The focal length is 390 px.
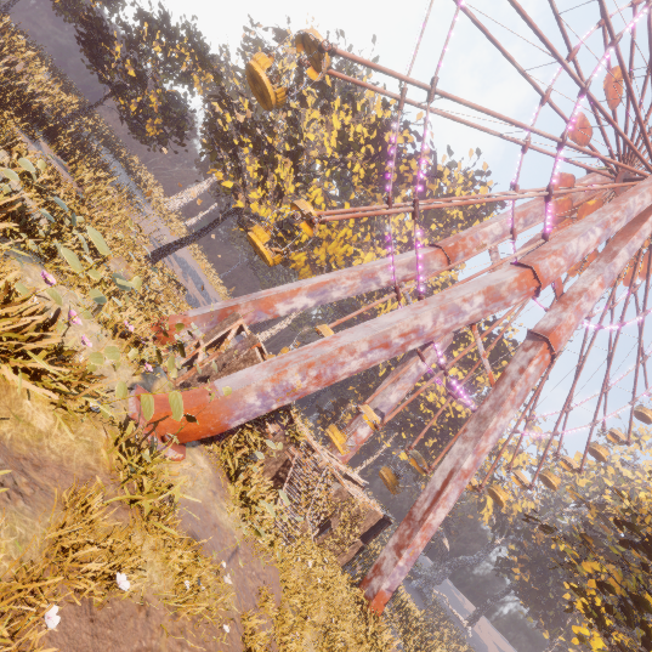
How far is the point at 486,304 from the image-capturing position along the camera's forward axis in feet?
52.9

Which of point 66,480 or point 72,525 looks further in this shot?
point 66,480

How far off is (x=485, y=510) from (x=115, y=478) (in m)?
61.2

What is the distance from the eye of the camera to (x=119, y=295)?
14.8 metres

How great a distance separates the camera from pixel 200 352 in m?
16.8

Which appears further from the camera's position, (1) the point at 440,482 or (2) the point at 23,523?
(1) the point at 440,482

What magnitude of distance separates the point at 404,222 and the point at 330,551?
4647 cm

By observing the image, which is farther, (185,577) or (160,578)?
(185,577)

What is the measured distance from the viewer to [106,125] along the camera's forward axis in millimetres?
50296

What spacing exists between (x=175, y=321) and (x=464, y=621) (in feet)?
266

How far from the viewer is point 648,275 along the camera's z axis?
25.3 meters

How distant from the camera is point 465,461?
18.9 m

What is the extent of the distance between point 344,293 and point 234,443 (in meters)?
9.75

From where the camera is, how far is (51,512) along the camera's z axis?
539 cm

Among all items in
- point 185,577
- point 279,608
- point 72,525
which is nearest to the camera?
point 72,525

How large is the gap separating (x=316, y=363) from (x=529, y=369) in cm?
1214

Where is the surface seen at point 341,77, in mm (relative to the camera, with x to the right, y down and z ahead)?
(612, -9731, 15667)

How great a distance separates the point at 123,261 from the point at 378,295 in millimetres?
31180

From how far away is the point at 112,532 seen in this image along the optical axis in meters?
5.71

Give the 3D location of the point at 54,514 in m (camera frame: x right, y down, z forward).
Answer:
(-3.92, 2.72, 5.42)

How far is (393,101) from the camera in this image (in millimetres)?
25477

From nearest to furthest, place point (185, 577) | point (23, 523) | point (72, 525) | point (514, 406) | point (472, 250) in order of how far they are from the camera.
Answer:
point (23, 523)
point (72, 525)
point (185, 577)
point (514, 406)
point (472, 250)

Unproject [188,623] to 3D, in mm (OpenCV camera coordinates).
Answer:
(-2360, 5126, 6437)
